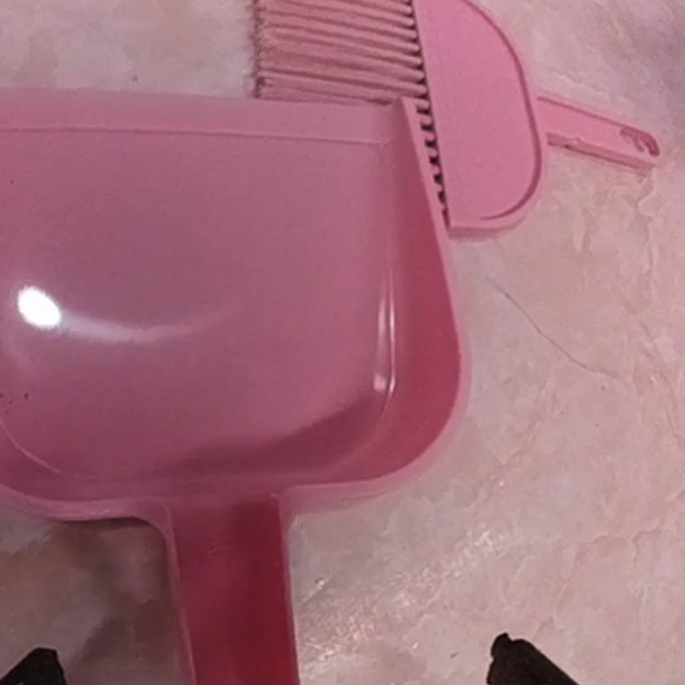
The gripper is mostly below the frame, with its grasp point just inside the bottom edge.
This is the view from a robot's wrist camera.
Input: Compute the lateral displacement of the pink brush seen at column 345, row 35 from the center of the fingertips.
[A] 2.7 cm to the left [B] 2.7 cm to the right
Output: B
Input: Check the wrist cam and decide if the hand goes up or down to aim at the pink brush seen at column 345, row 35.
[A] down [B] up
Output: B
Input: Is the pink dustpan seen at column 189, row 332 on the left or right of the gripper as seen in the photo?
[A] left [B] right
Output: A
